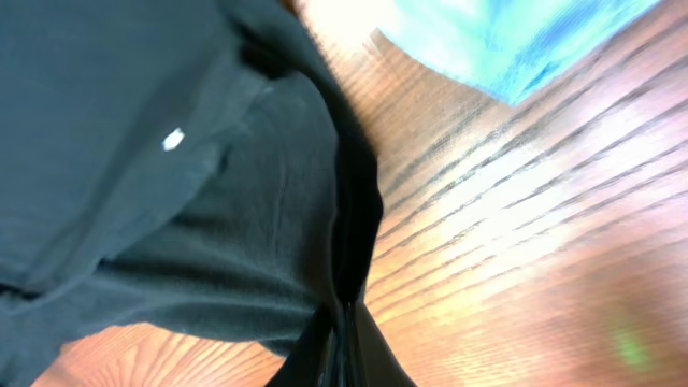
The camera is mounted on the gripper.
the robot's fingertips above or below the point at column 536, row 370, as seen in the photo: above
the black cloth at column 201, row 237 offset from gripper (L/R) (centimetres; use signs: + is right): -7.5
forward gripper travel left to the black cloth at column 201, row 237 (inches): 3.5
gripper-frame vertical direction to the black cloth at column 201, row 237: down
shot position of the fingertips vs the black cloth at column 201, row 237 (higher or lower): lower
